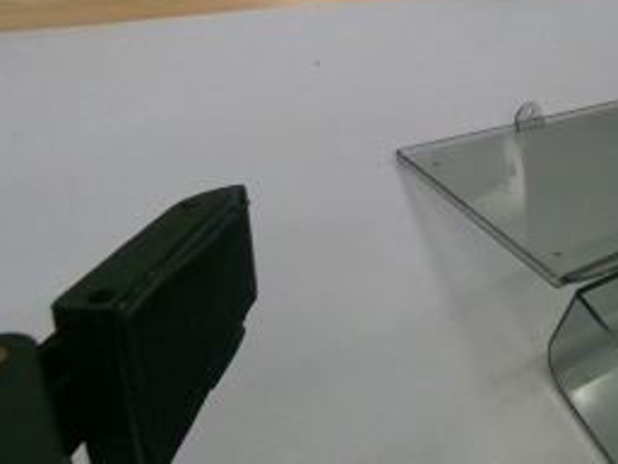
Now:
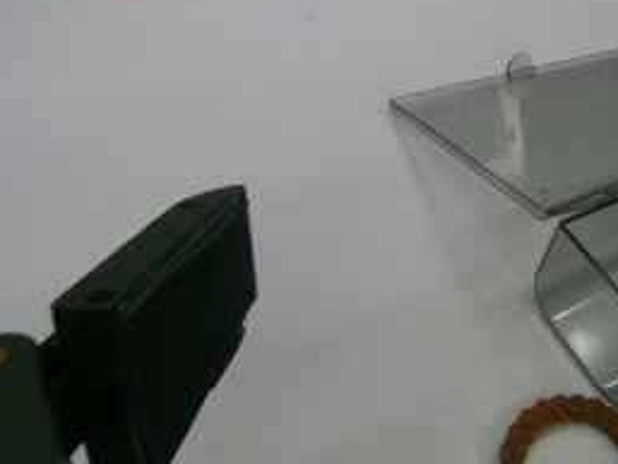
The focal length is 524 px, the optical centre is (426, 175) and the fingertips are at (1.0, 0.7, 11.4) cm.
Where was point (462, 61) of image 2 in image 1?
[469, 110]
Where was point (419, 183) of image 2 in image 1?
[426, 240]
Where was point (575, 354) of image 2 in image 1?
[592, 432]
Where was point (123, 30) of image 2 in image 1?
[128, 75]
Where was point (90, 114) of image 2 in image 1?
[90, 161]
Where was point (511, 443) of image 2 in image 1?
out of view
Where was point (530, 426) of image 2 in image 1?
out of view
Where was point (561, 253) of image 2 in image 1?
[576, 321]
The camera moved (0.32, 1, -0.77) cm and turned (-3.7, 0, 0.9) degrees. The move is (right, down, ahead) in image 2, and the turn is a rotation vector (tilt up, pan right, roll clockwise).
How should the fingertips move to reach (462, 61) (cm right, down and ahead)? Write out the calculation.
Same point in image 1: (469, 110)
Lens distortion: small
Corrected for the turn = (469, 110) rotated by (3.7, 0, -0.9) degrees = (468, 75)
Parallax in y = 75 - 61 = 14 px
Pixels from centre = 75 - 175 = -100 px
Depth = (focal length * move down - pixels from centre * move ahead) / parallax = (524 * 1 - (-100) * (-0.77)) / 14 = (524 - 77) / 14 = 447 / 14 = 31.9 cm
Right of the camera = (x - centre x) * depth / focal length = (462 - 426) * 31.9 / 524 = 2.2 cm
Down from the camera = (y - centre y) * depth / focal length = (61 - 175) * 31.9 / 524 = -6.9 cm
Offset = (right, down, depth) - fingertips = (2.2, -6.9, 31.9) - (1.0, 0.7, 11.4) = (1.2, -7.6, 20.5) cm
Between the fingers? no
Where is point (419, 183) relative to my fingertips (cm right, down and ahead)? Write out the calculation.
Same point in image 1: (426, 240)
Lens distortion: small
Corrected for the turn = (426, 240) rotated by (3.7, 0, -0.9) degrees = (427, 206)
Parallax in y = 206 - 183 = 23 px
Pixels from centre = 206 - 175 = 31 px
Depth = (focal length * move down - pixels from centre * move ahead) / parallax = (524 * 1 - 31 * (-0.77)) / 23 = (524 - (-23.87)) / 23 = 547.87 / 23 = 23.8 cm
Right of the camera = (x - centre x) * depth / focal length = (419 - 426) * 23.8 / 524 = -0.3 cm
Down from the camera = (y - centre y) * depth / focal length = (183 - 175) * 23.8 / 524 = 0.4 cm
Offset = (right, down, depth) - fingertips = (-0.3, 0.4, 23.8) - (1.0, 0.7, 11.4) = (-1.3, -0.3, 12.4) cm
Between the fingers? no
